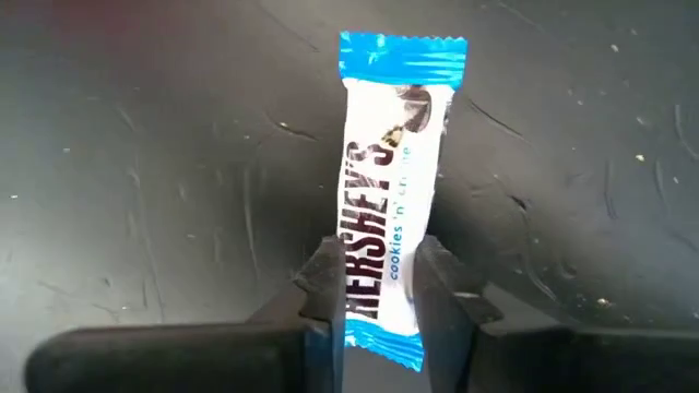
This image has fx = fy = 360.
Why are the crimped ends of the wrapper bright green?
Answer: They're blue, not green.
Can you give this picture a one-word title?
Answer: Snack
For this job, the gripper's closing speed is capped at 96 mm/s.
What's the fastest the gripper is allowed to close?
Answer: 96 mm/s
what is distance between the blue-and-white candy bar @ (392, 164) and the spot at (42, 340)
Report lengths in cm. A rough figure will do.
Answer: 13
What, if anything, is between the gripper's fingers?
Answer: A wrapped candy bar is between the two black fingers.
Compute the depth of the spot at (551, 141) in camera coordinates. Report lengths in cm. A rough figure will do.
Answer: 10
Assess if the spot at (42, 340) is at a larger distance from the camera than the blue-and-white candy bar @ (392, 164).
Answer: yep
